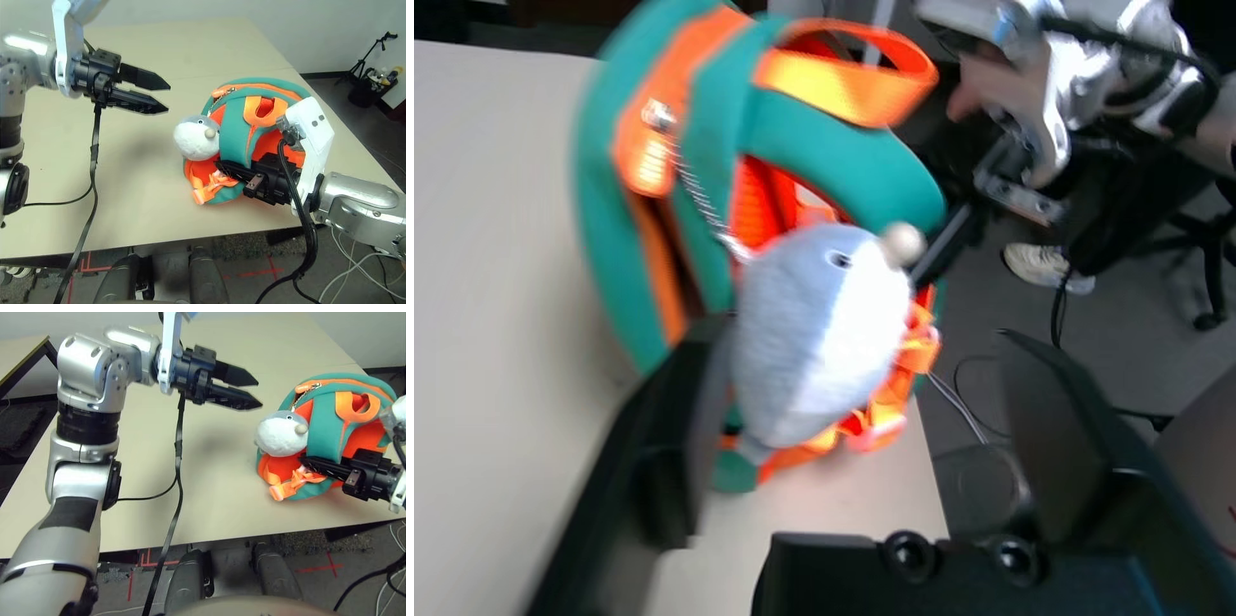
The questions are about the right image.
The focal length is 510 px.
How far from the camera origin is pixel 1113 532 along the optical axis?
0.083m

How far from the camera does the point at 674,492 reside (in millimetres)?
85

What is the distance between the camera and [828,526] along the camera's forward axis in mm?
328

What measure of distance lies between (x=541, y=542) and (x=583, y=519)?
0.955 feet

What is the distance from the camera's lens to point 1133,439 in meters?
0.084

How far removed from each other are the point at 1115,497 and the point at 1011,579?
3.1cm

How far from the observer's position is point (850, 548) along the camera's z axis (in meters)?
0.063

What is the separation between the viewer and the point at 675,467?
0.082 m

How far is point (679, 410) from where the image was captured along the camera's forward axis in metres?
0.088

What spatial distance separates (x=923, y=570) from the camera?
0.061 meters

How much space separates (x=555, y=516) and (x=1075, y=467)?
32.1 cm

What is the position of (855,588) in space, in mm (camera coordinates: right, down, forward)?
(4, 32, 59)

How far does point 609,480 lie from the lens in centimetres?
7.4

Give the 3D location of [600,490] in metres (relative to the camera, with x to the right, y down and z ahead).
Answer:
(-0.032, 0.026, 0.072)

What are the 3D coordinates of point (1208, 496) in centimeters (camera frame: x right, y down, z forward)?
(21.0, 10.2, 27.6)

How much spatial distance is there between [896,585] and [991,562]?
0.013 meters
